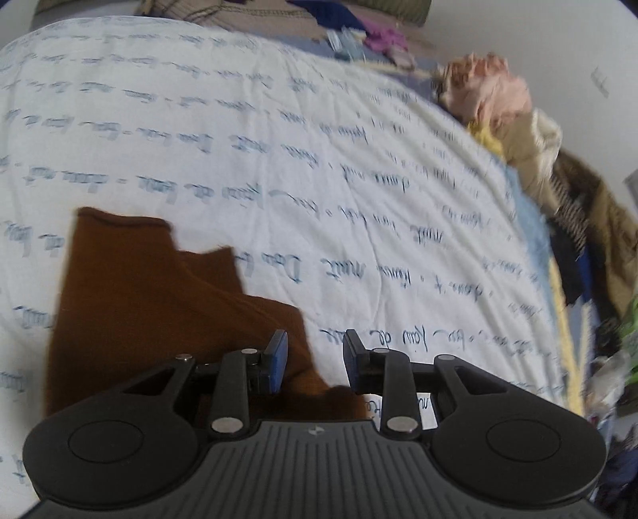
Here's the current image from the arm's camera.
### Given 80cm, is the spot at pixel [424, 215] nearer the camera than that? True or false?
true

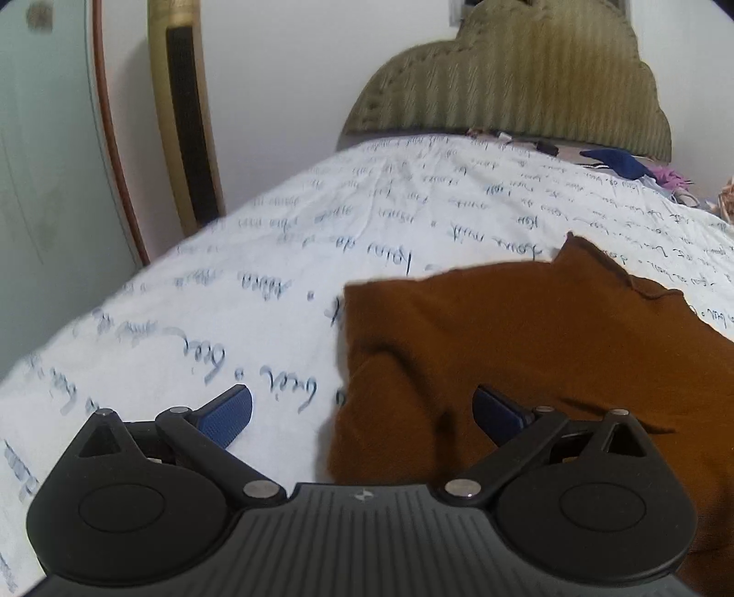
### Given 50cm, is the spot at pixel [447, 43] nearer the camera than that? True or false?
false

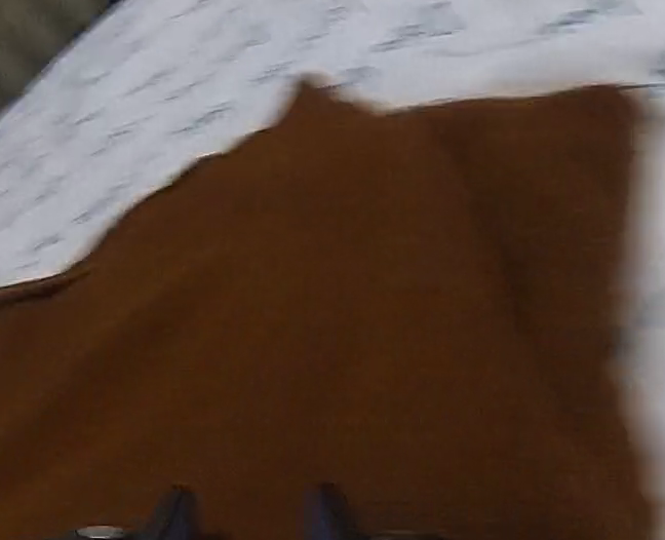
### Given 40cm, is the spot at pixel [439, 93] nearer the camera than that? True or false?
true

